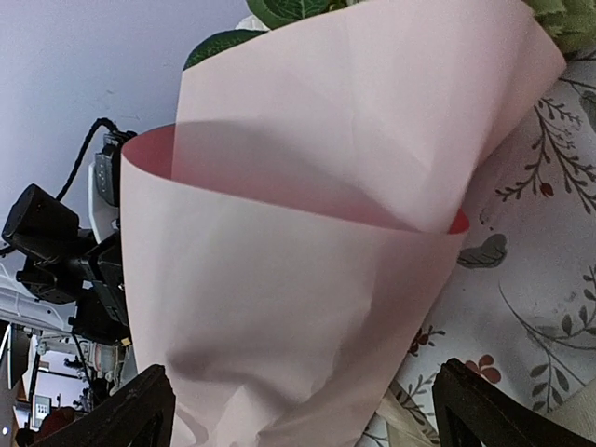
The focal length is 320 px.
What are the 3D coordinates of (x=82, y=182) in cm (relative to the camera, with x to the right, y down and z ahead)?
(-44.8, -8.2, 54.6)

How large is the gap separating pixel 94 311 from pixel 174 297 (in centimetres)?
45.3

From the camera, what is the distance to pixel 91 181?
0.206 metres

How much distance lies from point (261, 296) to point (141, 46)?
1.984 feet

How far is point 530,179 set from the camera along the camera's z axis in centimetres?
10.4

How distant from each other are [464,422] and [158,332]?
10.4 cm

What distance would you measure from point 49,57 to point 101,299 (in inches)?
20.25

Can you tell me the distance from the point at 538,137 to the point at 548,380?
0.095m

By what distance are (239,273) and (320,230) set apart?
0.025m

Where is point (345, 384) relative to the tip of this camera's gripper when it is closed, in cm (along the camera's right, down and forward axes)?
(1.4, 0.3, 0.5)

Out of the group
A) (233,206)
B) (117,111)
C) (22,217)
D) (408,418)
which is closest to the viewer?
(233,206)

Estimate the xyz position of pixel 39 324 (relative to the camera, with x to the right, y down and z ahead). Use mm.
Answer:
(-453, 178, 403)

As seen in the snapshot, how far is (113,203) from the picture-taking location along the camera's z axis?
8.28 inches

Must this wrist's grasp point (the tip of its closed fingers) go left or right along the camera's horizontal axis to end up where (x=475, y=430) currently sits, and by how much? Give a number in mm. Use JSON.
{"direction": "right", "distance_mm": 48}

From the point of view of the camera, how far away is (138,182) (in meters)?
0.087

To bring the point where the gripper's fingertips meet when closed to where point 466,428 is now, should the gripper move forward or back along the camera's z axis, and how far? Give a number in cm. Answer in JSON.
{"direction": "back", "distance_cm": 1.9}

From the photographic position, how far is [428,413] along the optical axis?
4.42 inches

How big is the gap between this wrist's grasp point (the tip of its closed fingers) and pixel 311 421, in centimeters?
2.6

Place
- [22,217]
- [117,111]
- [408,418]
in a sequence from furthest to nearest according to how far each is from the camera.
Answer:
[117,111], [22,217], [408,418]

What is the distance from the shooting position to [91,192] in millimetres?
210

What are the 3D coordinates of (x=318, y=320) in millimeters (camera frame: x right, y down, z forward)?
(5, 27, 83)

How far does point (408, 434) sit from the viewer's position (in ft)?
0.378

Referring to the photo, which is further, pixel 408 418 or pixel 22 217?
pixel 22 217

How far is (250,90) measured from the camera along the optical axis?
88 mm

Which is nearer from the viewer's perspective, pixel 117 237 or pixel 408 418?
pixel 408 418

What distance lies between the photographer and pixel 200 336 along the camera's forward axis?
9.2 cm
